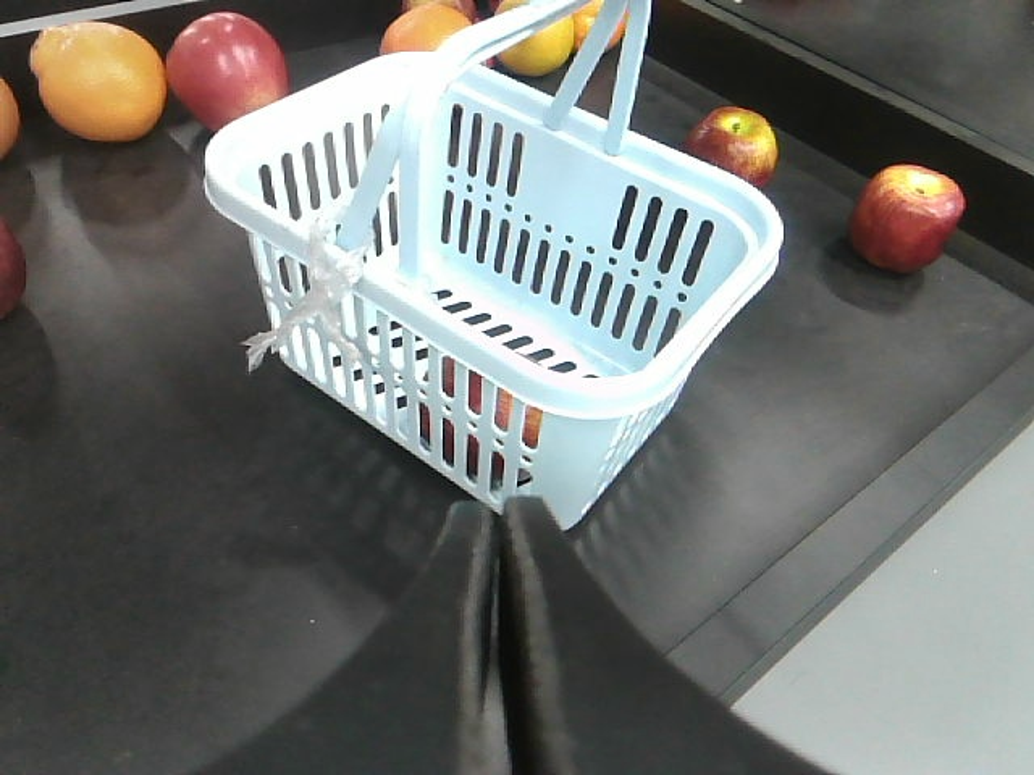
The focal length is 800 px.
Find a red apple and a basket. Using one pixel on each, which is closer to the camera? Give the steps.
Red apple: at (223, 63), depth ≈ 63.4 cm
Basket: at (543, 265), depth ≈ 55.4 cm
Comparison: 55.4 < 63.4
Closer to the camera: basket
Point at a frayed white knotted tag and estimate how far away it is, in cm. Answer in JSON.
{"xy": [335, 273], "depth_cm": 35.0}
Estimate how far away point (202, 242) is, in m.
0.593
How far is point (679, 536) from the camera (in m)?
0.447
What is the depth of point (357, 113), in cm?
48.6
